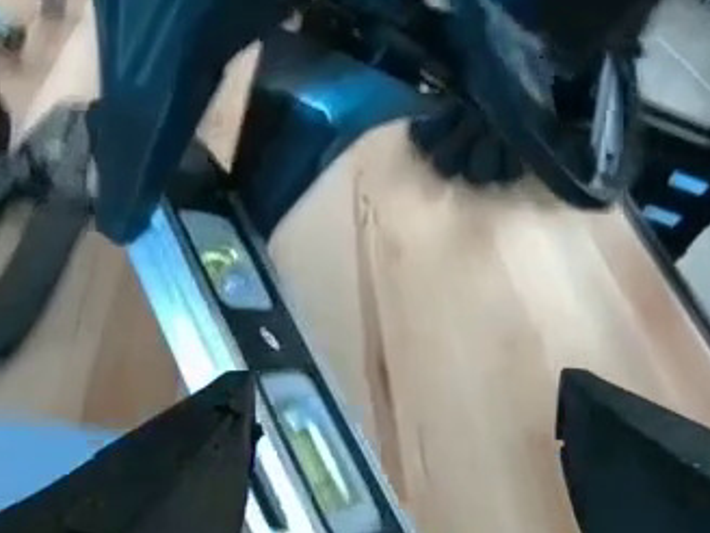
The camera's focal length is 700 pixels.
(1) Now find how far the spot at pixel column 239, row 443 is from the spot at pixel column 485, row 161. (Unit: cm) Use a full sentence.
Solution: The actual distance between the spot at pixel column 485, row 161 and the spot at pixel column 239, row 443 is close to 39.8 cm.
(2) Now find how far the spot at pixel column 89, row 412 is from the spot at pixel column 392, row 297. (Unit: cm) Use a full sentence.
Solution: The actual distance between the spot at pixel column 392, row 297 and the spot at pixel column 89, row 412 is close to 15.7 cm.
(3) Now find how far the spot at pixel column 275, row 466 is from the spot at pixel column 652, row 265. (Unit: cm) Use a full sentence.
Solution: The actual distance between the spot at pixel column 652, row 265 and the spot at pixel column 275, row 466 is close to 40.2 cm.
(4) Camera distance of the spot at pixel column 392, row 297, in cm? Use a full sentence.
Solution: The spot at pixel column 392, row 297 sits 34.0 cm from the camera.
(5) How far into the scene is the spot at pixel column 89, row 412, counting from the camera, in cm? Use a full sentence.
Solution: From where the picture was taken, the spot at pixel column 89, row 412 is about 22.7 cm away.
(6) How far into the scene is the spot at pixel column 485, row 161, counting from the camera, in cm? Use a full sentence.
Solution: The spot at pixel column 485, row 161 has a depth from the camera of 46.6 cm.
